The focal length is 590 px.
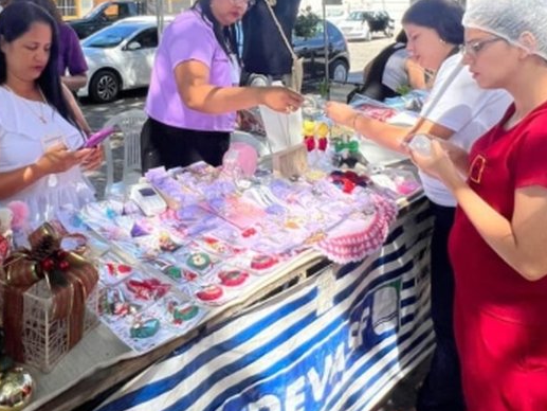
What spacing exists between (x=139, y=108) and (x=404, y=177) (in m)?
7.52

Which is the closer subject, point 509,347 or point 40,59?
point 509,347

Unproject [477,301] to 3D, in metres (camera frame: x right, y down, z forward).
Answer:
(0.53, 0.25, 1.62)

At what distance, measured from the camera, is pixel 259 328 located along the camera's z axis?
1.67 meters

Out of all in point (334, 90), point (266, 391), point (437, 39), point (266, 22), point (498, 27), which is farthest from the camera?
point (334, 90)

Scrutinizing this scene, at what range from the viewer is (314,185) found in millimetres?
2299

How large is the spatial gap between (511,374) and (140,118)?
9.67 ft

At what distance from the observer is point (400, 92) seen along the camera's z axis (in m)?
4.44

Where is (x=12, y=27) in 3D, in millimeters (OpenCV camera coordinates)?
(-823, -563, 1811)

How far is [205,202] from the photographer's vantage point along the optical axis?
2039 millimetres

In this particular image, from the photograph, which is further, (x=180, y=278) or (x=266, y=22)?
(x=266, y=22)

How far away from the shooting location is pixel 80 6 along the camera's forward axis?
20698 millimetres

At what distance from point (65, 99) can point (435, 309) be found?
1565mm

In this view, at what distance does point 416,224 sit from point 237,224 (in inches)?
36.2

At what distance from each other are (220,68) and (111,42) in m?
8.36

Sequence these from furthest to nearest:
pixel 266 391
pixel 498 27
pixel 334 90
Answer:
pixel 334 90 > pixel 266 391 > pixel 498 27

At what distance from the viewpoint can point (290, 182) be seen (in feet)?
7.60

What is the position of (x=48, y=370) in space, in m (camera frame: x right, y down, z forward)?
(-0.46, 0.34, 1.17)

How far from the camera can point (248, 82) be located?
431cm

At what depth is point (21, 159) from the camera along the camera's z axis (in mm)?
1856

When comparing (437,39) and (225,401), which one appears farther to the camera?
(437,39)

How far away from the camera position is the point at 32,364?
1.17 metres

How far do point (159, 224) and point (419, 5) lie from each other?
120cm
